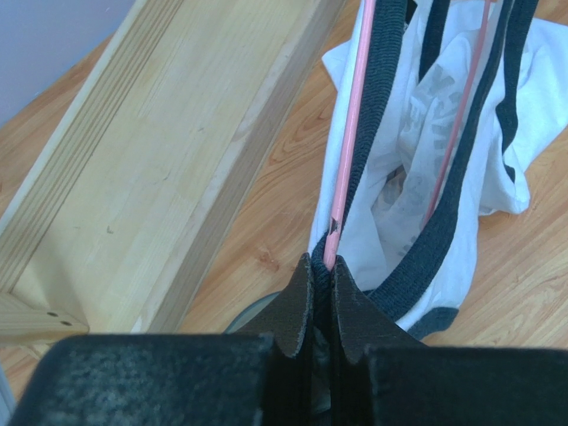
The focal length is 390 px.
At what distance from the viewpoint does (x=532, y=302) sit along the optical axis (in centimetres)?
32.7

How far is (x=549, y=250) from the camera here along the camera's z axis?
1.092 ft

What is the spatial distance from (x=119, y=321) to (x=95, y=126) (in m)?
0.246

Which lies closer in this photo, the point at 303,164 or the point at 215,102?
the point at 303,164

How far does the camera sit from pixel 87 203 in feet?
1.649

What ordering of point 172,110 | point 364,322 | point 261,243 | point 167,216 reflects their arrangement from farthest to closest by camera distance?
point 172,110, point 167,216, point 261,243, point 364,322

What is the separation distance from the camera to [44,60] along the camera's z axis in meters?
0.565

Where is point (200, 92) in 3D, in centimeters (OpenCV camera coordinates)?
(-10.4, -15.1, 49.8)

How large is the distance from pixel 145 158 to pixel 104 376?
1.617 feet

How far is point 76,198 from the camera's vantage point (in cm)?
51.0

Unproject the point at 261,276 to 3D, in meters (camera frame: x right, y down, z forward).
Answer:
(-0.022, 0.068, 0.414)

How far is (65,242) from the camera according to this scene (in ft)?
1.629

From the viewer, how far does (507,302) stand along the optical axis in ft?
1.094

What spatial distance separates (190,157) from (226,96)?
0.088m

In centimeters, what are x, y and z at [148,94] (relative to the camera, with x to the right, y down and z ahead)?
(-17.4, -15.5, 52.2)

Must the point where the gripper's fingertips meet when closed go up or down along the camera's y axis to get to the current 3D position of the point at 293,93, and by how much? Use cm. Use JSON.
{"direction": "up", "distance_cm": 15.9}

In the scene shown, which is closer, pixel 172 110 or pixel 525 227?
pixel 525 227

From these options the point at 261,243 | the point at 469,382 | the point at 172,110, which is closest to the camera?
the point at 469,382

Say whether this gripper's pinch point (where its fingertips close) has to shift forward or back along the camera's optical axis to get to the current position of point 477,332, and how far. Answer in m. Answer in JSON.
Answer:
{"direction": "forward", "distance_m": 0.187}

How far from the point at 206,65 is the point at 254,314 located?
0.341 meters

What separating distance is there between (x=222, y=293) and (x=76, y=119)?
277mm

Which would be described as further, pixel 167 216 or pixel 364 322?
pixel 167 216

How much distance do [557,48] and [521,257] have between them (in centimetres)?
20.6

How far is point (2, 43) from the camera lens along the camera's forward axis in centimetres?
52.4

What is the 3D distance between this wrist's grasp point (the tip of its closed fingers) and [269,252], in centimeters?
27.3

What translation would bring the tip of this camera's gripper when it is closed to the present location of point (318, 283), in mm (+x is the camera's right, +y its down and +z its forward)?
(-5, 1, -29)

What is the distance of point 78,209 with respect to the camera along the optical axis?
504 millimetres
